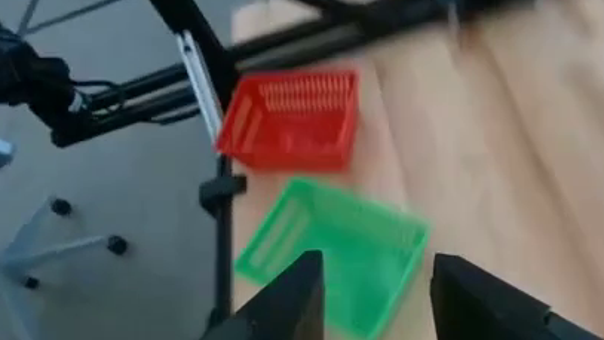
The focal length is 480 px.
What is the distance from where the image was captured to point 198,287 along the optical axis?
4.892 ft

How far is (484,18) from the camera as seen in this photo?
1.959 ft

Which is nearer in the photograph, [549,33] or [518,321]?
[518,321]

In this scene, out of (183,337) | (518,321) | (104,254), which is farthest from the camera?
(104,254)

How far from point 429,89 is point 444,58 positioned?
0.052 metres

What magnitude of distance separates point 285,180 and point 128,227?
1329 mm

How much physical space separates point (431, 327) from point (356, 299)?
0.241ft

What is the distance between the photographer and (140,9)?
2621mm

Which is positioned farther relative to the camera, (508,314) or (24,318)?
(24,318)

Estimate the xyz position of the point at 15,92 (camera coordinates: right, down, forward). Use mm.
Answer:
(-370, -100, 653)

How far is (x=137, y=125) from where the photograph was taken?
2045 millimetres

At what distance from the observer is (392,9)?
2.077ft

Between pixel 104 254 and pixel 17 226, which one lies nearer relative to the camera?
pixel 104 254

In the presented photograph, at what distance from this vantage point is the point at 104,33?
260.9 cm

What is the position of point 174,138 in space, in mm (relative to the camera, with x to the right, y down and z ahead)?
(-493, -120, 1922)

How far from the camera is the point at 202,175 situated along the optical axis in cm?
175.3

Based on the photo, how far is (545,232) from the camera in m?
0.420

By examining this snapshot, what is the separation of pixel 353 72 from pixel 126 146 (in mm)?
1638

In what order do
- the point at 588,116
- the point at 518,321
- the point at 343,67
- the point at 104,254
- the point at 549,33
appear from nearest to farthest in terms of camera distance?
1. the point at 518,321
2. the point at 588,116
3. the point at 549,33
4. the point at 343,67
5. the point at 104,254

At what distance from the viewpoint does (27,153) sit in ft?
7.218

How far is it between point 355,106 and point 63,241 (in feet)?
5.258

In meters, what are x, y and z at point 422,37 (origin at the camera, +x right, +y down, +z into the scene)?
(0.155, -0.169, 0.615)

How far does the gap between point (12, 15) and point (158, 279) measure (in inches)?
95.38
